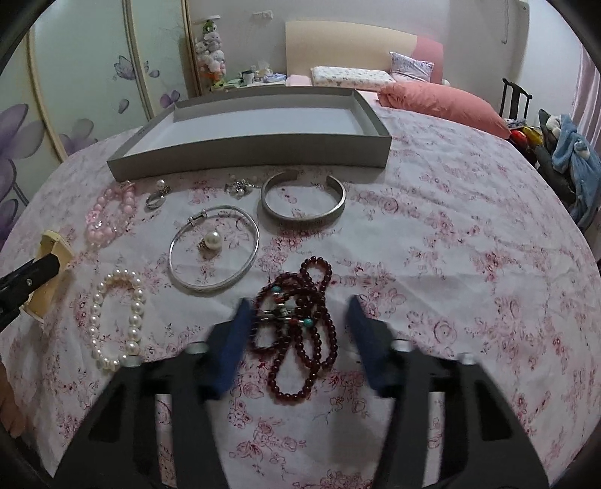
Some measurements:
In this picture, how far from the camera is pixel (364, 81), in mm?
about 1336 millimetres
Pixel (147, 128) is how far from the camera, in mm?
about 266 millimetres
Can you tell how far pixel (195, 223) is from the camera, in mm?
about 170 millimetres
